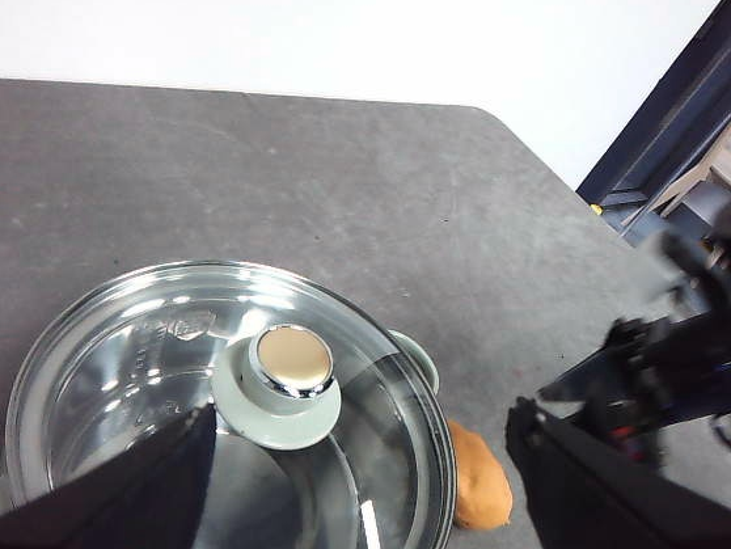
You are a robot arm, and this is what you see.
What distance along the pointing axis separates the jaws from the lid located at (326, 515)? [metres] Estimated 0.232 metres.
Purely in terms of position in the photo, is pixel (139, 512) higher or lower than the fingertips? In the photo, pixel (139, 512) appears lower than the fingertips.
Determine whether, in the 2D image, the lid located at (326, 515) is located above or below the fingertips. The lid located at (326, 515) appears below the fingertips in the 2D image.
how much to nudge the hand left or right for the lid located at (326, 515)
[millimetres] Around 27 millimetres to the left.
